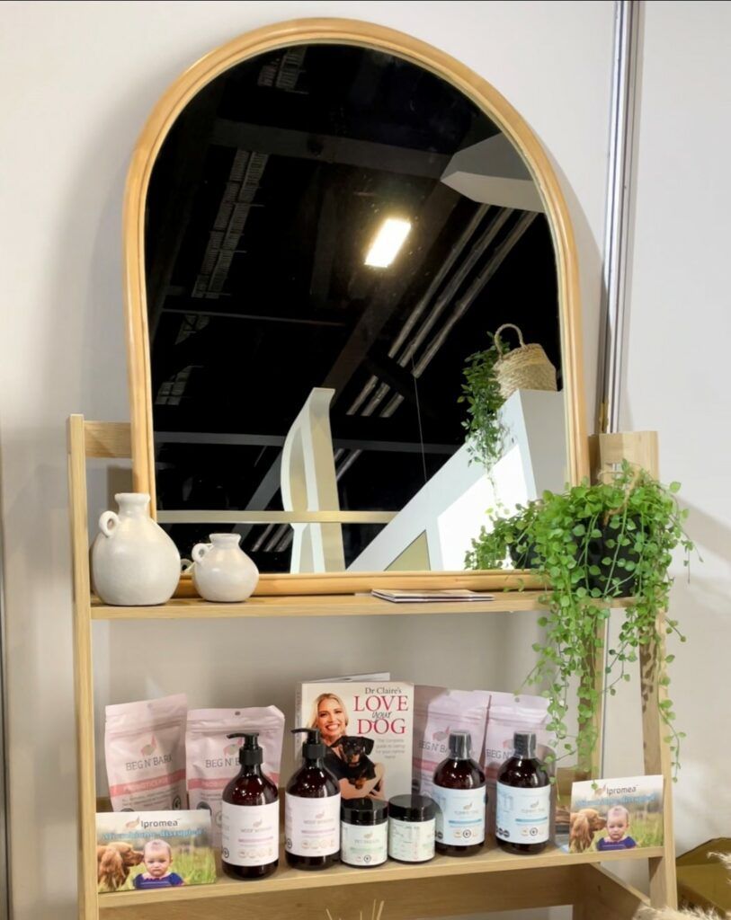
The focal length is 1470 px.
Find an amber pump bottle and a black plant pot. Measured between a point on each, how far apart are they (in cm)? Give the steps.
Amber pump bottle: at (312, 809), depth ≈ 193.2 cm
Black plant pot: at (616, 556), depth ≈ 201.4 cm
Gap across the image ≈ 52.8 cm
Depth gap = 201.4 - 193.2 = 8.2 cm
Total distance = √(gap across the image² + depth gap²) = √(52.8² + 8.2²) = 53.4 cm
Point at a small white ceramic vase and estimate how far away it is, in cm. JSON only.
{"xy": [133, 556], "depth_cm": 187.5}
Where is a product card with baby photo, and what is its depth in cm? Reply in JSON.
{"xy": [154, 850], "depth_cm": 189.2}
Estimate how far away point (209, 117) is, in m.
2.086
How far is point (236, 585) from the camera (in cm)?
193.2
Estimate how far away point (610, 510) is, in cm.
202.8
